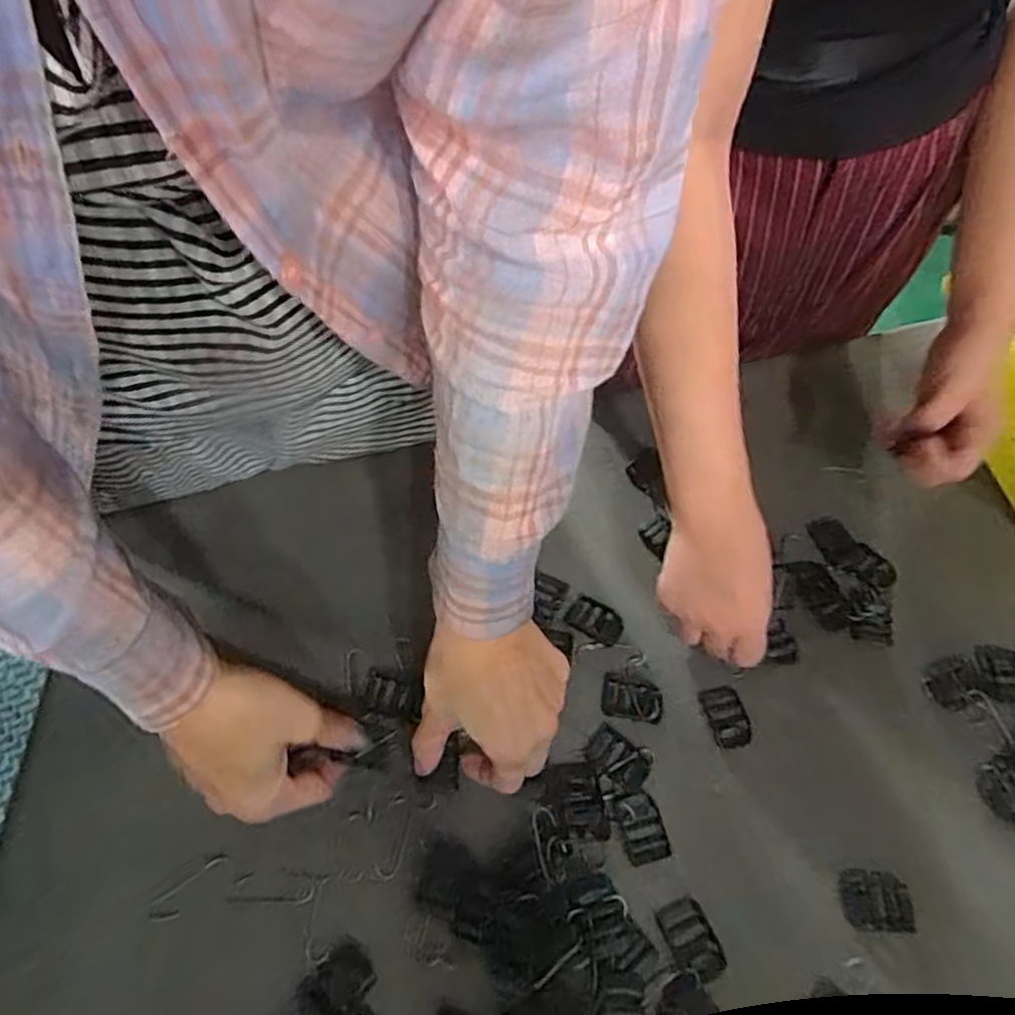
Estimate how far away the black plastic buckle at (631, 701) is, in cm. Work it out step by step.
Opposite edges: (600, 697), (663, 697)
Actual size ≈ 4.1 cm
Apparent size = 663 - 600 = 63 px
Focal length ≈ 710 px
Distance from the camera = focal length * actual size / apparent size = 710 * 4.1 / 63 = 46.2 cm
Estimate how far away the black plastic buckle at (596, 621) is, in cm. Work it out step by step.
Opposite edges: (569, 604), (620, 638)
Actual size ≈ 4.3 cm
Apparent size = sqrt((620 - 569)^2 + (638 - 604)^2) = 61 px
Distance from the camera = focal length * actual size / apparent size = 710 * 4.3 / 61 = 50.0 cm
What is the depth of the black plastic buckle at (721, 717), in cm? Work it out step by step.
Opposite edges: (715, 687), (740, 748)
Actual size ≈ 4.3 cm
Apparent size = sqrt((740 - 715)^2 + (748 - 687)^2) = 66 px
Distance from the camera = focal length * actual size / apparent size = 710 * 4.3 / 66 = 46.3 cm
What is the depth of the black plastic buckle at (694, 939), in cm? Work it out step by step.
Opposite edges: (673, 900), (710, 982)
Actual size ≈ 5.1 cm
Apparent size = sqrt((710 - 673)^2 + (982 - 900)^2) = 90 px
Distance from the camera = focal length * actual size / apparent size = 710 * 5.1 / 90 = 40.2 cm
